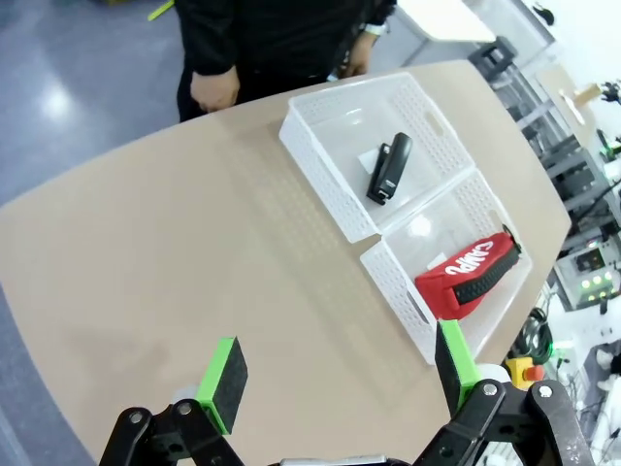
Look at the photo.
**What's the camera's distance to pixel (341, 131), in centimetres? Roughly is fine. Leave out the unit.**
56

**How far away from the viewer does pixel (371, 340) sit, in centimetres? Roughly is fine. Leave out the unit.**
45

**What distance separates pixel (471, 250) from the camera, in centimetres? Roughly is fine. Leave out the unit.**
56

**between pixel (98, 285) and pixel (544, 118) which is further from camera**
pixel (544, 118)

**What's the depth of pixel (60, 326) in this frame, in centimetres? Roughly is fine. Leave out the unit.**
30

